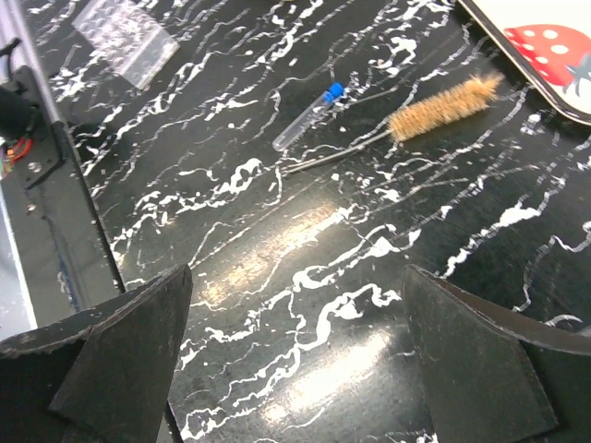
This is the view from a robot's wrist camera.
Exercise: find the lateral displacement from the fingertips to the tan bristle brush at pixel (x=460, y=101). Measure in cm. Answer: 13.6 centimeters to the right
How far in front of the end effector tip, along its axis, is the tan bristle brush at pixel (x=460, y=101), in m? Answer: 0.189 meters
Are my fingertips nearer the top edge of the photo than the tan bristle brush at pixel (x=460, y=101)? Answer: no
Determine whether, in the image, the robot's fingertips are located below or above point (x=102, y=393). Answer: above
